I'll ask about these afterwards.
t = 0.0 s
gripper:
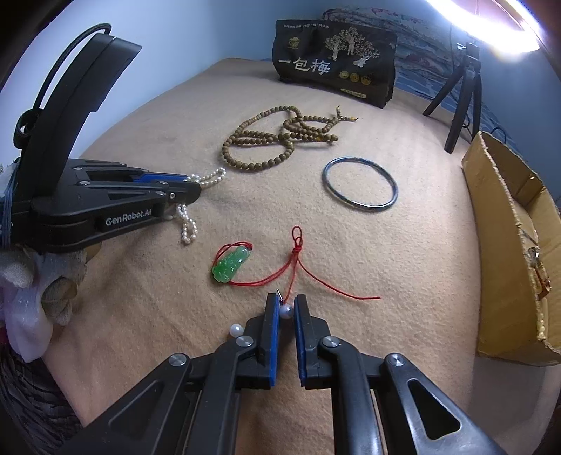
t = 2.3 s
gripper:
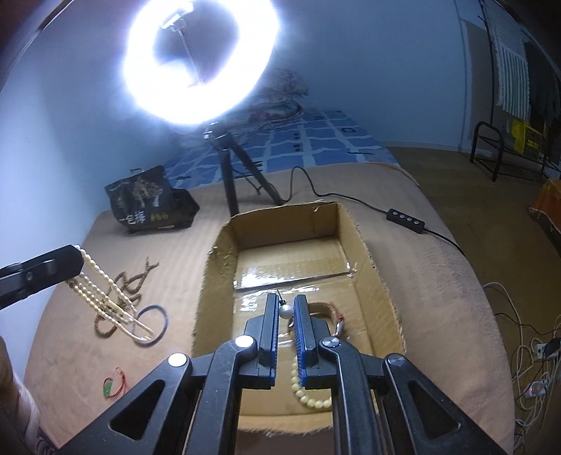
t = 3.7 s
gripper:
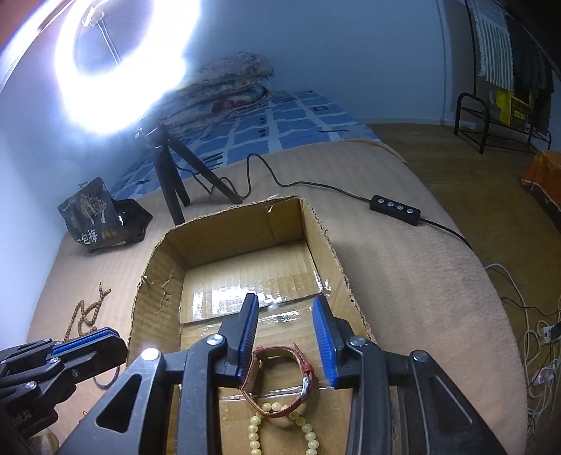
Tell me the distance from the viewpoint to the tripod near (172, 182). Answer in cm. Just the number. 25.7
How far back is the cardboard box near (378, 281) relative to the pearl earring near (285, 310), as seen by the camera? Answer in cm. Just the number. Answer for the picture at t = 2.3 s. 6.6
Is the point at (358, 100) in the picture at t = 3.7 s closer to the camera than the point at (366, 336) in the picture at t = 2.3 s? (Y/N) N.
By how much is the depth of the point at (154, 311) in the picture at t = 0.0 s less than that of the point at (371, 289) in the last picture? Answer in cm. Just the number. 6.6
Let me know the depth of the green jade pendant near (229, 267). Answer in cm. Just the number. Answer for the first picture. 13.9
